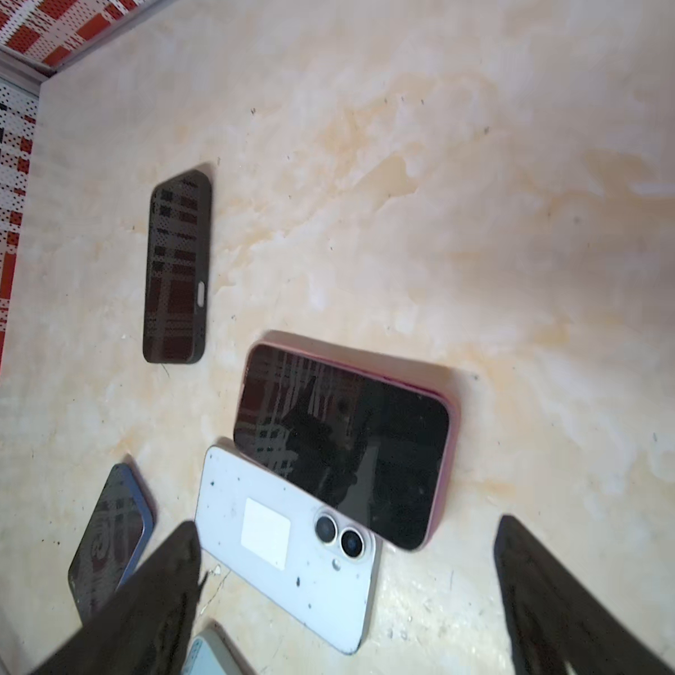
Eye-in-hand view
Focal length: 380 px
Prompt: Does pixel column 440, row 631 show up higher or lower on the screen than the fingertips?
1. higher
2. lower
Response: 2

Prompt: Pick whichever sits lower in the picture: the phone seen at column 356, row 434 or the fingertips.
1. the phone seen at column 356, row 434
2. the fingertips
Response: 2

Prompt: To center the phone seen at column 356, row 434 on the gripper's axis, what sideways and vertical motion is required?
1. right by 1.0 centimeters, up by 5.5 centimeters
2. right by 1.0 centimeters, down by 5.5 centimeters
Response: 2

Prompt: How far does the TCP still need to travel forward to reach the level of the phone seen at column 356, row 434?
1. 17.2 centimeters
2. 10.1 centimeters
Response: 2

